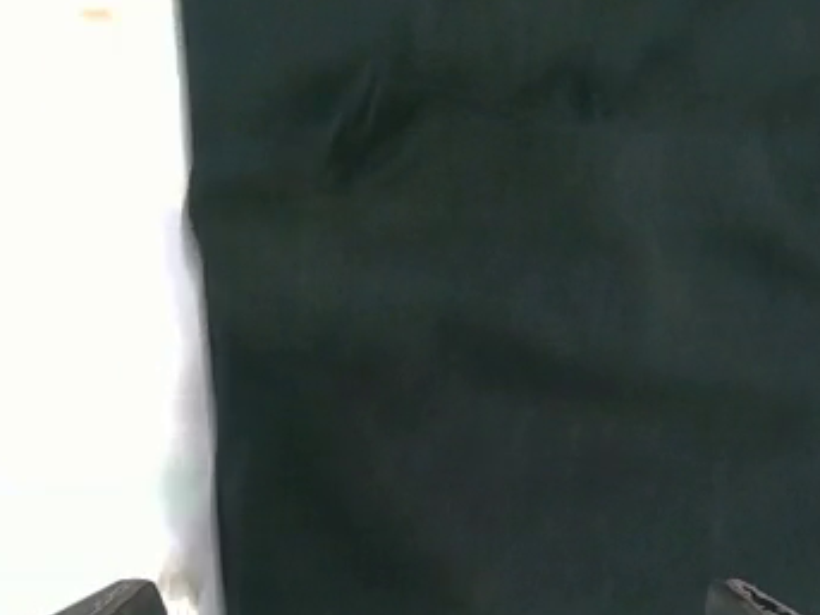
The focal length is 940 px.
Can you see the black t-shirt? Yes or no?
yes
